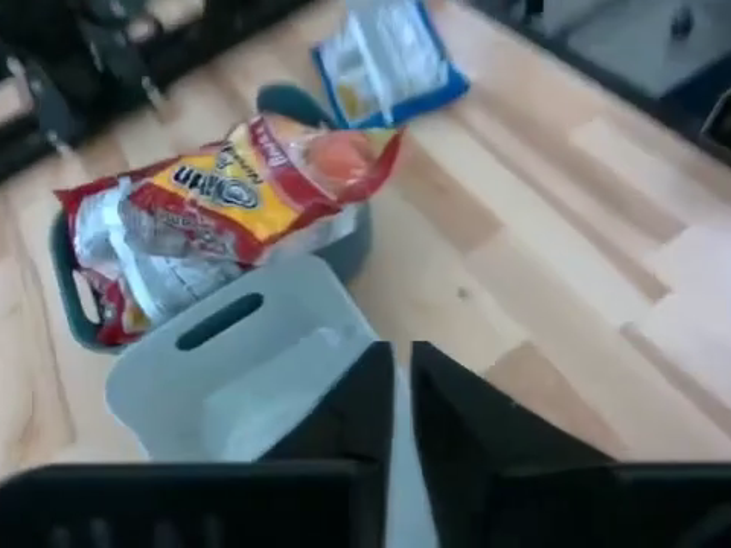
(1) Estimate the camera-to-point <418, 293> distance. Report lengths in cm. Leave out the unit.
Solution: 33.3
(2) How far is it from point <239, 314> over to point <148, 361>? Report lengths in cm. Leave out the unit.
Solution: 5.6
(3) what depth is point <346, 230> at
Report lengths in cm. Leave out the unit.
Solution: 28.3
